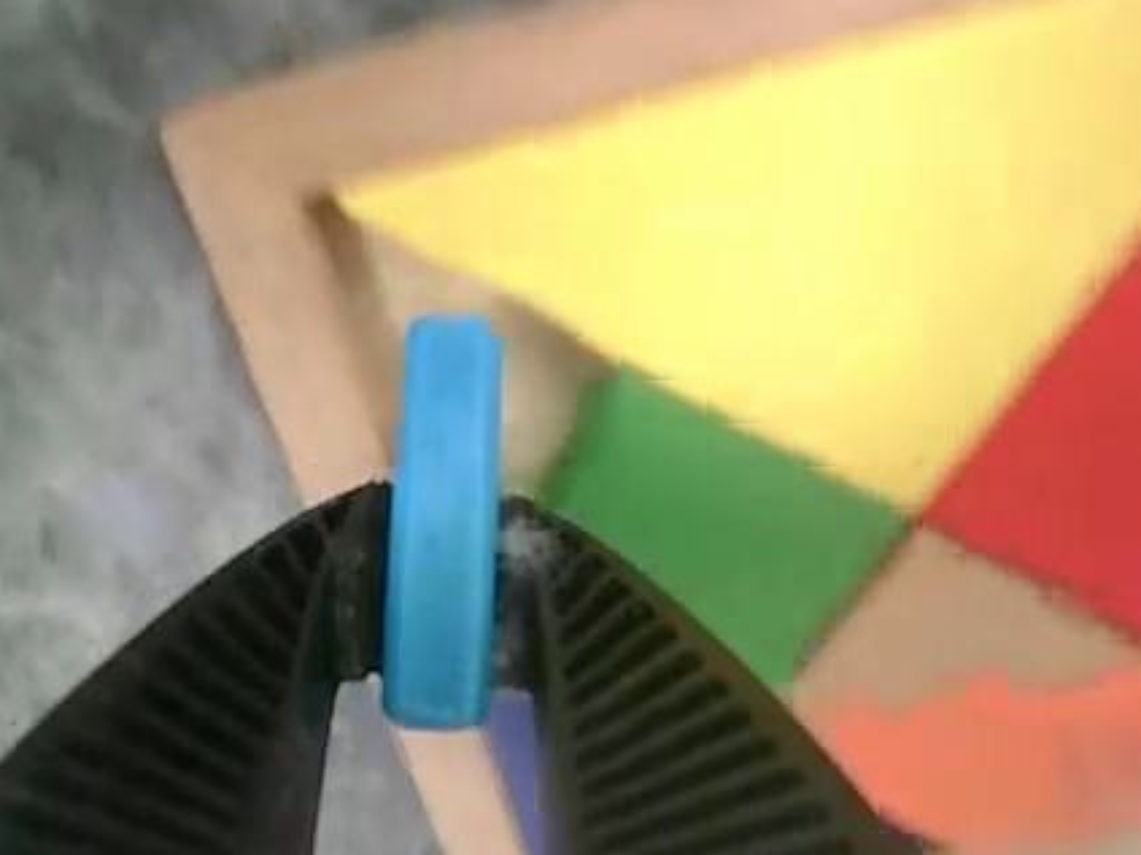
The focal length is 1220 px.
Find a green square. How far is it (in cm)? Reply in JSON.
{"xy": [740, 527], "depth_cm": 13.8}
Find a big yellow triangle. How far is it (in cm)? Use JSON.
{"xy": [842, 241], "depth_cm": 12.4}
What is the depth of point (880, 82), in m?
0.12
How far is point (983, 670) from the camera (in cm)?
14.8
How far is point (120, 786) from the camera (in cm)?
8.7
